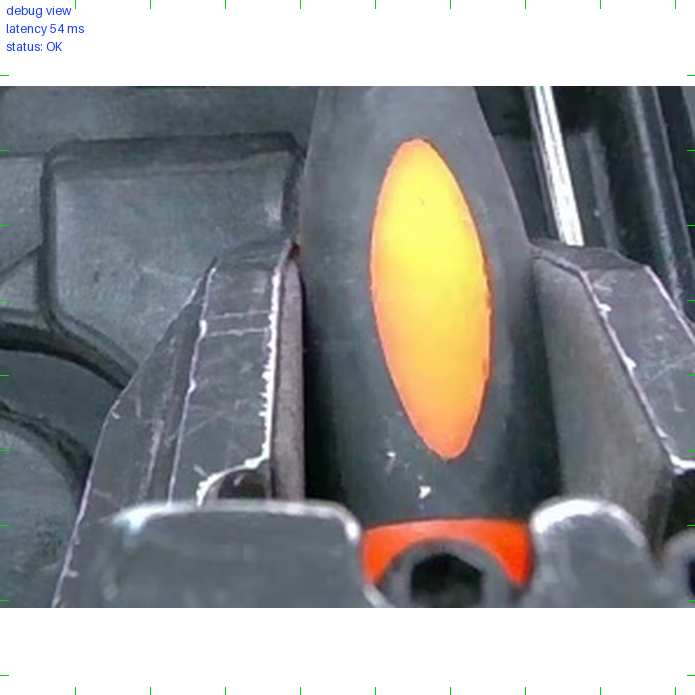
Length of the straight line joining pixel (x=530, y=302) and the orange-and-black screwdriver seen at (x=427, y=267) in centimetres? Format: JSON {"estimate_cm": 1.1}
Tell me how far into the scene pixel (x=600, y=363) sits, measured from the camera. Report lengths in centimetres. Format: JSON {"estimate_cm": 7.2}
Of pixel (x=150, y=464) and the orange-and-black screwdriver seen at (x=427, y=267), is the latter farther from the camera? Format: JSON {"estimate": true}
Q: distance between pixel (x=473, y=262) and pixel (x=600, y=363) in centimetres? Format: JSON {"estimate_cm": 1.8}
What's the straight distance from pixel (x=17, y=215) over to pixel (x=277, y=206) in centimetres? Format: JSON {"estimate_cm": 3.5}
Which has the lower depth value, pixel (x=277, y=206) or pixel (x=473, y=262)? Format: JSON {"estimate": "pixel (x=473, y=262)"}
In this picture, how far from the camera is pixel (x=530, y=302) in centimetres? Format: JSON {"estimate_cm": 8.7}
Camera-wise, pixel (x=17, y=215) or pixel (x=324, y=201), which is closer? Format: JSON {"estimate": "pixel (x=324, y=201)"}
